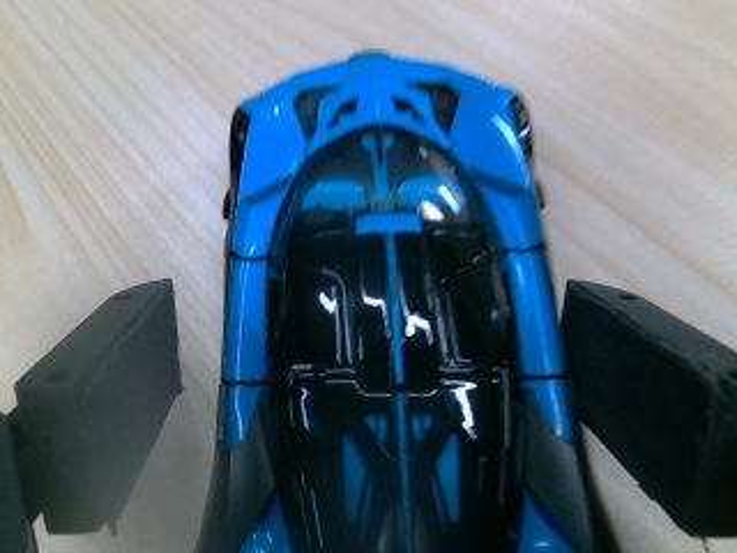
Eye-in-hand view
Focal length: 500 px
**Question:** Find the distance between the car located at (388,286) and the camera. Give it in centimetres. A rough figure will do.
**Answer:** 8

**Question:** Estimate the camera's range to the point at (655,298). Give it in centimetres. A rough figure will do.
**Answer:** 12

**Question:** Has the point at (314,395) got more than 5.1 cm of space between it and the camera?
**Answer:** yes

